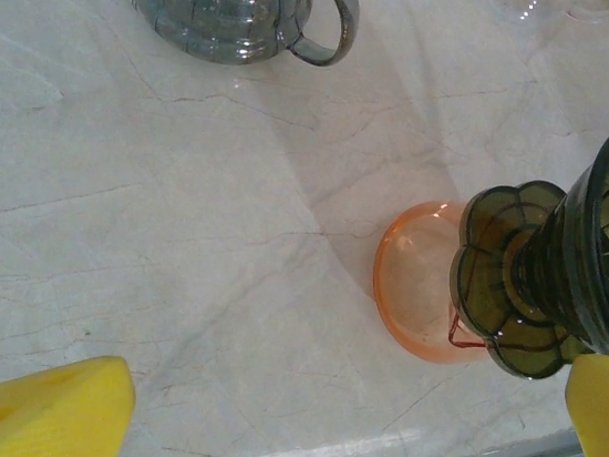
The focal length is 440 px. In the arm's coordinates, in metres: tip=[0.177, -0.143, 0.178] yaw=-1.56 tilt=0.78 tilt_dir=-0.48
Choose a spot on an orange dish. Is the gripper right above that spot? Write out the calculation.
Orange dish: at (410, 280)
Where the gripper would land: (222, 338)
Gap right in the image ~ 0.118 m
Gap up in the image ~ 0.034 m
Image right, in the arm's axes = (cos(yaw), sin(yaw)) = (cos(-1.56), sin(-1.56)) = (0.011, -1.000)
Image up, in the arm's axes = (-sin(yaw), cos(yaw)) = (1.000, 0.011)
Move = gap right * image right + gap up * image up = 0.118 * (0.011, -1.000) + 0.034 * (1.000, 0.011) = (0.035, -0.118) m
New position = tip + move = (0.177, -0.143) + (0.035, -0.118) = (0.212, -0.261) m
Distance to move = sqrt(0.035**2 + (-0.118)**2) = 0.123 m
Lined up (within 0.02 m)? 0.123 >= 0.02, so no
